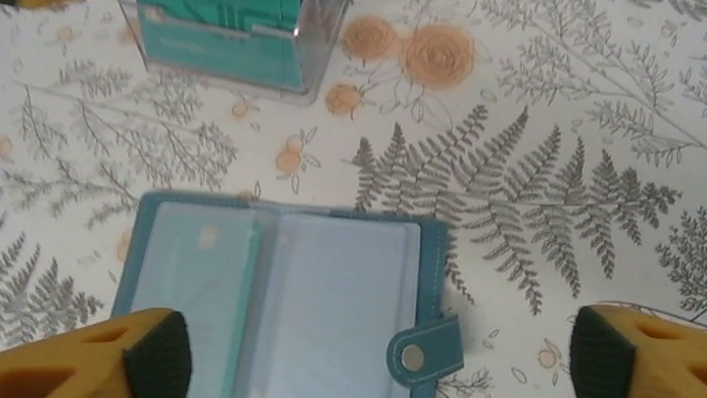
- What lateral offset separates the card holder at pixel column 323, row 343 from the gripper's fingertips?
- left by 2.5cm
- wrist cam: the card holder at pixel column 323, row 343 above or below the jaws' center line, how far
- down by 12.1cm
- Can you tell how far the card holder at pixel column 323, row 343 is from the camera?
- about 24.6cm
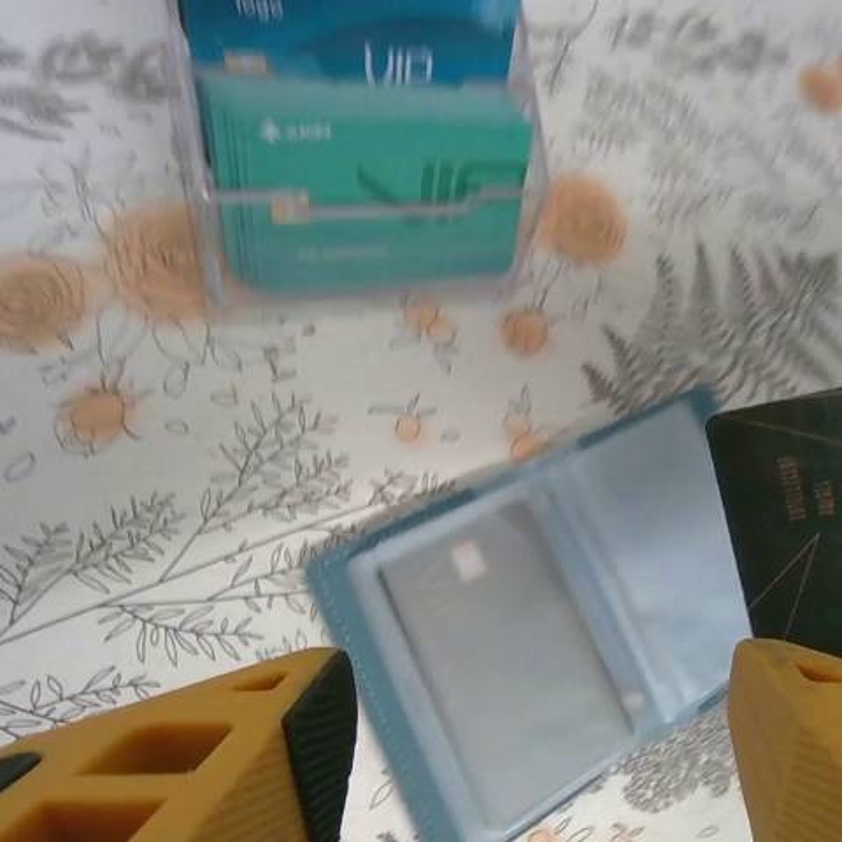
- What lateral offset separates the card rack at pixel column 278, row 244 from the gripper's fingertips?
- left by 7.7cm
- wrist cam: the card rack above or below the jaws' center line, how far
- up by 3.1cm
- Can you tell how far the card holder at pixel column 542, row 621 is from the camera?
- about 23.3cm
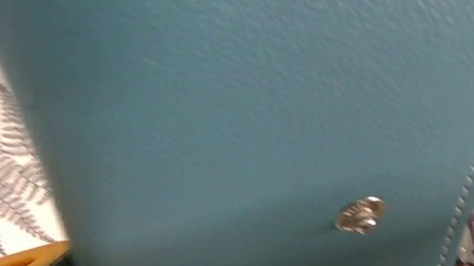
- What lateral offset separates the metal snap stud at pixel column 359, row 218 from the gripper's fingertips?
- right by 0.7cm
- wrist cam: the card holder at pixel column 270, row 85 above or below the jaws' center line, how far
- up by 4.8cm
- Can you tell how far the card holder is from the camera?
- about 5.6cm
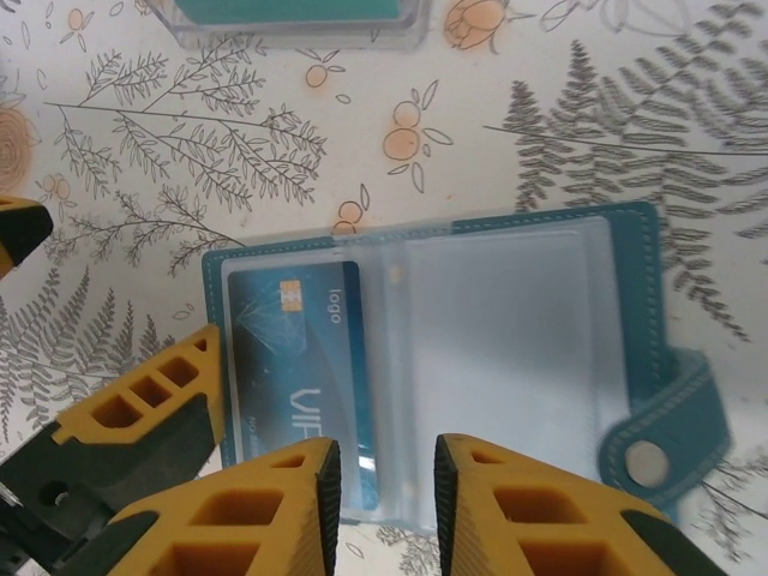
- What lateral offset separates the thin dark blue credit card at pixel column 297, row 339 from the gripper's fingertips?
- left by 3.2cm
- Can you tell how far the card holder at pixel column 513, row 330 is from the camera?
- about 14.7cm
